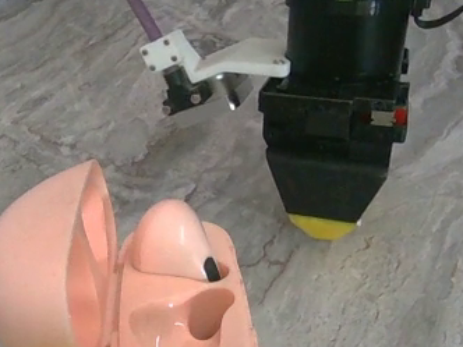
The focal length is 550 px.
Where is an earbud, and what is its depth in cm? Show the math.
Pixel: (170, 245)
Edge pixels: (134, 233), (208, 243)
Size in the image = √((208 - 134)² + (243 - 233)²) = 75 px
Actual size ≈ 1.3 cm
Distance from the camera = focal length × actual size / size in the image = 550 × 1.3 / 75 = 9.5 cm
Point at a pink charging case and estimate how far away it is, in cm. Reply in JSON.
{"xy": [69, 305], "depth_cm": 6.4}
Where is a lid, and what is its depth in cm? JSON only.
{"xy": [48, 259], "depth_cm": 6.9}
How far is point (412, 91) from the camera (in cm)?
41.5
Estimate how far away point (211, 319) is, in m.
0.085
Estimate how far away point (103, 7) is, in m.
0.687
